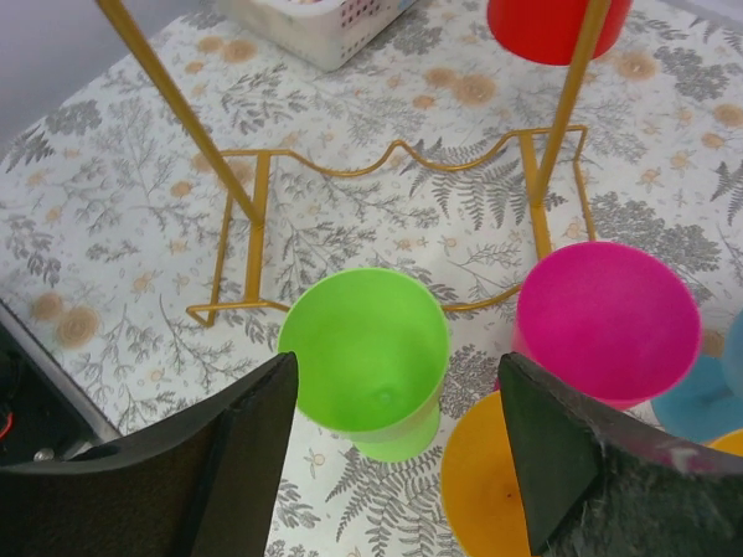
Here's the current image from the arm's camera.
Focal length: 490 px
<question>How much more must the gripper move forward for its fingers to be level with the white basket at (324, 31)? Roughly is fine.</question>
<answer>0.41m</answer>
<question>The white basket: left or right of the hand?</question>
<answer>left</answer>
